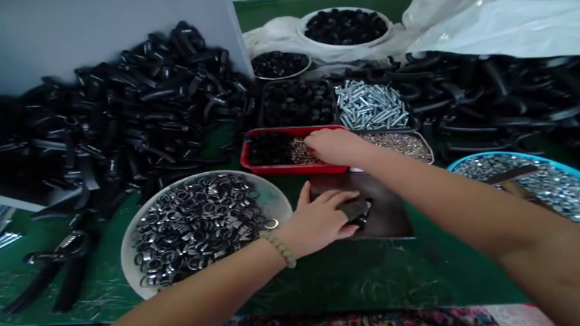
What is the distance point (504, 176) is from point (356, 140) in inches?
10.92

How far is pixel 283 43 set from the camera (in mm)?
634

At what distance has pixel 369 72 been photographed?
55.9cm

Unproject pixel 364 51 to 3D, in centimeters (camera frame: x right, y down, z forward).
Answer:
(19.3, -38.3, 58.6)

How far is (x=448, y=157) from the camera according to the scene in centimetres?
45.2

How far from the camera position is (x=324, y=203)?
35.0 centimetres

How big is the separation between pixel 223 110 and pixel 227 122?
4.0cm

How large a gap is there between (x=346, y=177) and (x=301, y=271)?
222 mm

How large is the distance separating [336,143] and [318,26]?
0.60 m

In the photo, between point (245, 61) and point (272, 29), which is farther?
point (272, 29)

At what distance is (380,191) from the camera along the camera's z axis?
1.372 feet

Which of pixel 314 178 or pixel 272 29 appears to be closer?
pixel 314 178

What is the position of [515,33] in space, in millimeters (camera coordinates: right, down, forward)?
(358, -273, 359)

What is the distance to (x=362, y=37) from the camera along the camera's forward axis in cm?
62.8

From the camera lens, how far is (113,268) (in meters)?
0.38

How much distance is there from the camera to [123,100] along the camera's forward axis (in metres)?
0.50

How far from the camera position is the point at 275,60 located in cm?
64.9

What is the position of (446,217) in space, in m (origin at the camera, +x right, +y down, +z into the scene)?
(0.181, 0.084, 0.274)

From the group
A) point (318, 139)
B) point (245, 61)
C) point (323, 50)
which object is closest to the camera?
point (318, 139)

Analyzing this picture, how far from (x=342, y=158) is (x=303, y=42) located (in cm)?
53.5

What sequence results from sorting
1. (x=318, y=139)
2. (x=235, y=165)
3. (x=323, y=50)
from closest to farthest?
(x=318, y=139) → (x=235, y=165) → (x=323, y=50)

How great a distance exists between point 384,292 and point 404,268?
5.1cm

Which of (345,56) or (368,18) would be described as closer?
(345,56)
